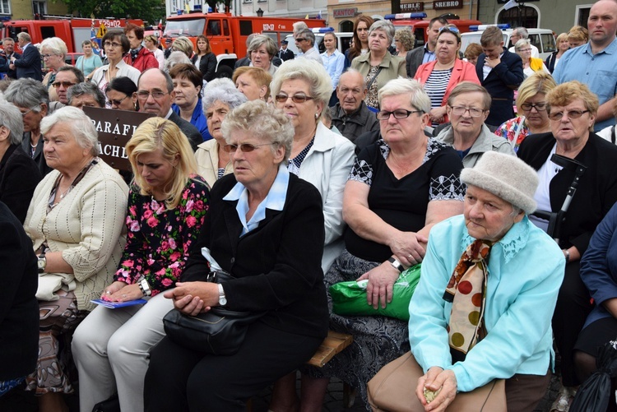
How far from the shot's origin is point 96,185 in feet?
12.3

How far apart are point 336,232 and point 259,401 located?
4.05ft

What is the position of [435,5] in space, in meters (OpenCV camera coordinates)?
(6.41, -10.12, 30.42)

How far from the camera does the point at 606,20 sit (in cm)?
532

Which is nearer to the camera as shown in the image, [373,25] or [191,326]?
[191,326]

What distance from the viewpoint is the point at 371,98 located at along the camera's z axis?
6918mm

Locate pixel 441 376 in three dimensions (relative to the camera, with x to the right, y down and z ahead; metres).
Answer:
(0.56, 0.72, 2.56)

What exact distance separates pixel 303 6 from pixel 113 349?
37906 millimetres

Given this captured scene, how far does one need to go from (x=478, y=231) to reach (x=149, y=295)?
194 cm

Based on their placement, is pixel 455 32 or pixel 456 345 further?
pixel 455 32

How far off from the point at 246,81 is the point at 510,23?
997 inches

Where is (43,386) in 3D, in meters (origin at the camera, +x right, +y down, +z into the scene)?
(-1.56, 1.06, 3.54)

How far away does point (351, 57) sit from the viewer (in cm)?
998

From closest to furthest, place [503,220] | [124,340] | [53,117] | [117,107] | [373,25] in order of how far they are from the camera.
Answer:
[503,220]
[124,340]
[53,117]
[117,107]
[373,25]

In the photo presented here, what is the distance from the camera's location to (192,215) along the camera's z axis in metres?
3.51

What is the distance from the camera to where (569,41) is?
10141 mm

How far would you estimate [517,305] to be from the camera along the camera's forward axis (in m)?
2.63

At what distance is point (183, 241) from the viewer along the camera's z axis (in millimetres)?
3543

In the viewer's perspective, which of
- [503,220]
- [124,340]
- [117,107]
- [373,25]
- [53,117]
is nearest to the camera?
[503,220]

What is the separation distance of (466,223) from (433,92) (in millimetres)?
4041

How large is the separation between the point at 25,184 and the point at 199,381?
7.27ft

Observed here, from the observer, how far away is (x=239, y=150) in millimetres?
3121

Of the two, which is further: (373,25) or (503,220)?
(373,25)
